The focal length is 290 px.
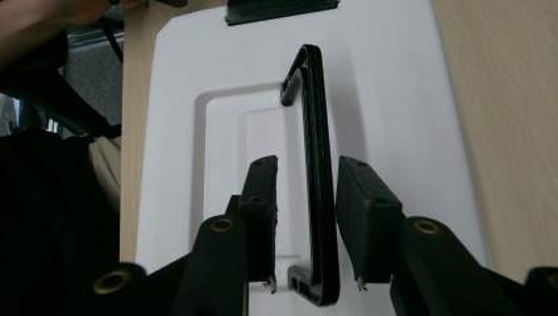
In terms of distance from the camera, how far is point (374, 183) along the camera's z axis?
3.22 inches

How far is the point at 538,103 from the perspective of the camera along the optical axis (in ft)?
0.886

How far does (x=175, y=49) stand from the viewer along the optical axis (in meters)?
0.186

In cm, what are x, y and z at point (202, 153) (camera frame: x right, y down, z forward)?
(-4.5, -0.3, 16.8)

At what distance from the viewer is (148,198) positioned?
163 mm

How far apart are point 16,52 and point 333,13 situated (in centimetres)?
43.0

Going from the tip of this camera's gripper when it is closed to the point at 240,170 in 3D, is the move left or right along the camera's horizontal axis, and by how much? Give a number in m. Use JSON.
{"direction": "left", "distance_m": 0.030}

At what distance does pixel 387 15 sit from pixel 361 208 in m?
0.135

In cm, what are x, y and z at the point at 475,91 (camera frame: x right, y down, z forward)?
(19.7, -6.6, 28.4)

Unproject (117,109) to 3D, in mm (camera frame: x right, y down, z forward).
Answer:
(-650, -194, 1151)

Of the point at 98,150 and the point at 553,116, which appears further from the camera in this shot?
the point at 98,150

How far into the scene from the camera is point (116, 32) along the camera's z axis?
1.224 meters

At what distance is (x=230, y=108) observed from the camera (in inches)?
6.74

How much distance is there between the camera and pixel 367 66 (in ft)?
0.518

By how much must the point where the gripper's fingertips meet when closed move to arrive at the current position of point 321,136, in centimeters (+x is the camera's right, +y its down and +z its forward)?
(0.5, -1.3, -2.0)

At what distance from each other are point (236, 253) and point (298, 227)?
0.275 ft

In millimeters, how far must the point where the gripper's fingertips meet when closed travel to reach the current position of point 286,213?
37

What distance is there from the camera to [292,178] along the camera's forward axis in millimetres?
144

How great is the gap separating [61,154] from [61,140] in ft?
0.140

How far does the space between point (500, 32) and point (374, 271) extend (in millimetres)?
337

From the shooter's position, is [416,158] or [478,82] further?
[478,82]

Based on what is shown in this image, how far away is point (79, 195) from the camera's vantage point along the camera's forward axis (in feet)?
1.224

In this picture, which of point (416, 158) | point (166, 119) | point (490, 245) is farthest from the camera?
point (490, 245)

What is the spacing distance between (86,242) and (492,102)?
481 millimetres

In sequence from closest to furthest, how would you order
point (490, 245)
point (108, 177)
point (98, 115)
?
point (490, 245) < point (108, 177) < point (98, 115)

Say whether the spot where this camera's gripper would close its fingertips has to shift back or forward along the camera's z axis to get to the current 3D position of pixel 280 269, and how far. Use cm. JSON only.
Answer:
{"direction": "forward", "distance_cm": 1.9}
